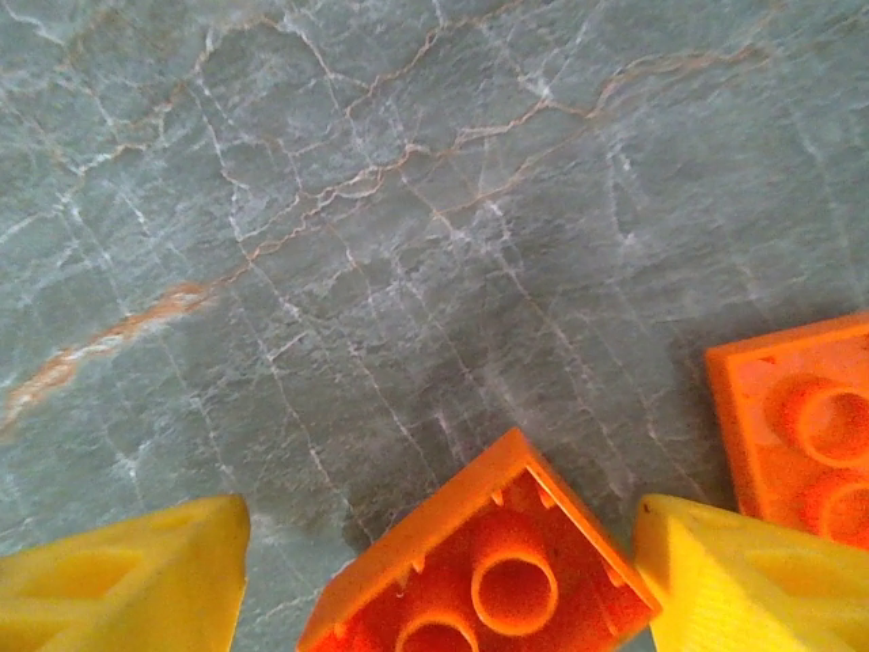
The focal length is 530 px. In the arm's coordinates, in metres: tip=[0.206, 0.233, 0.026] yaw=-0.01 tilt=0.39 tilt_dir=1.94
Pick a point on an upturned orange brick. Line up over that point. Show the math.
Upturned orange brick: pixel (496, 571)
Going straight down, the gripper lands at: (442, 521)
Error right in the image ≈ 0.009 m
Error up in the image ≈ -0.006 m
Image right, in the arm's axes = (cos(yaw), sin(yaw)) = (cos(-0.01), sin(-0.01)) = (1.000, -0.010)
Image up, in the arm's axes = (-sin(yaw), cos(yaw)) = (0.010, 1.000)
Move = error right * image right + error up * image up = 0.009 * (1.000, -0.010) + (-0.006) * (0.010, 1.000) = (0.009, -0.006) m
New position = tip + move = (0.206, 0.233) + (0.009, -0.006) = (0.215, 0.227) m
Length of the move = sqrt(0.009^2 + (-0.006)^2) = 0.011 m
Already lined up (within 0.02 m)? 0.011 < 0.02, so yes
